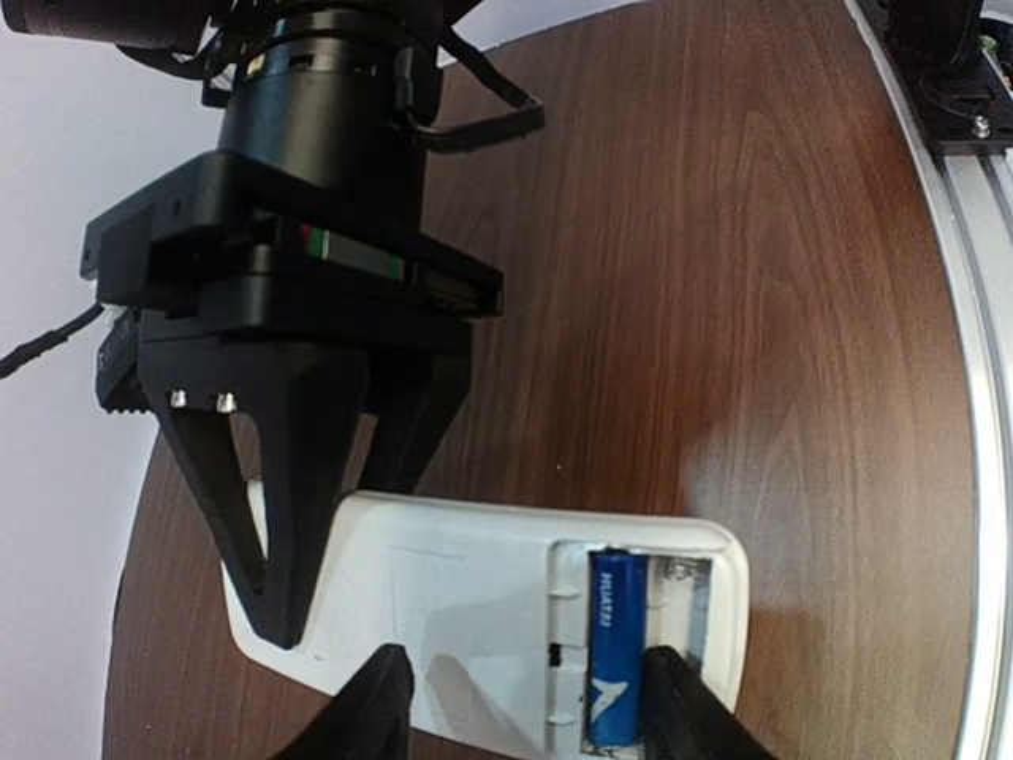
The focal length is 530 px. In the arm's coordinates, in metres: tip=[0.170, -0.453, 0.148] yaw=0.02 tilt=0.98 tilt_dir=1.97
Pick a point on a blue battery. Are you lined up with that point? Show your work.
Blue battery: pixel (618, 573)
Going straight down, the gripper lands at: (526, 672)
Gap right in the image ≈ 0.021 m
Gap up in the image ≈ 0.018 m
Image right, in the arm's axes = (cos(yaw), sin(yaw)) = (cos(0.02), sin(0.02)) = (1.000, 0.020)
Image up, in the arm's axes = (-sin(yaw), cos(yaw)) = (-0.020, 1.000)
Move = gap right × image right + gap up × image up = 0.021 × (1.000, 0.020) + 0.018 × (-0.020, 1.000) = (0.021, 0.018) m
Goal = tip + move = (0.170, -0.453) + (0.021, 0.018) = (0.191, -0.435) m
Distance to move = √(0.021² + 0.018²) = 0.028 m
Lined up (within 0.02 m)? 0.028 ≥ 0.02, so no
